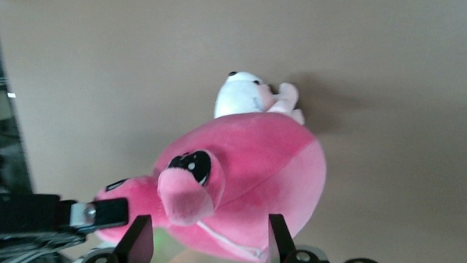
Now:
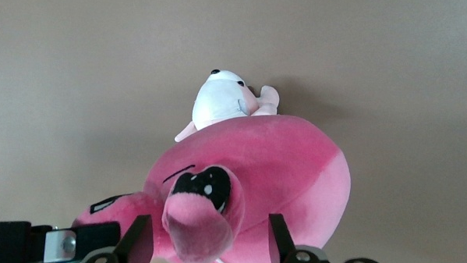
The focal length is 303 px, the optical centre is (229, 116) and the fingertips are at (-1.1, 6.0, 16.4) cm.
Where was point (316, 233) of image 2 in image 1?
[291, 208]
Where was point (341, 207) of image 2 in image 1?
[316, 187]
